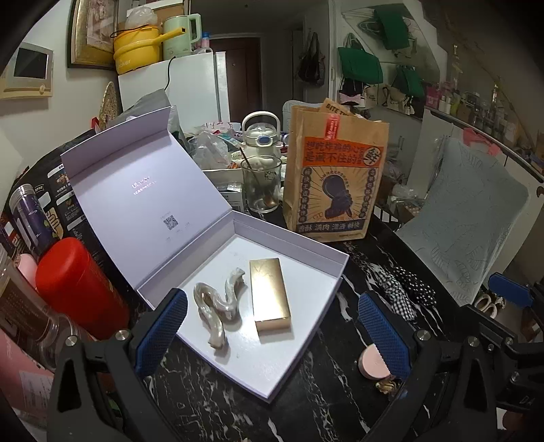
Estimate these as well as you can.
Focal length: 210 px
### Length of the straight line joining the pearly wavy hair clip at (218,306) and the white fridge at (194,82)? Tell me briefly.
Roughly 36.7 inches.

### Distance between the brown paper bag at (337,177) and the white box at (299,245) please
Answer in a sentence.
My estimate is 4.9 inches.

### What is the depth value of the white box at (299,245)? Tell me briefly.
Depth: 13.1 inches.

### Tell me the width of the gold bar-shaped case at (270,296) in the real world. Tell me briefly.
Around 1.8 inches across.

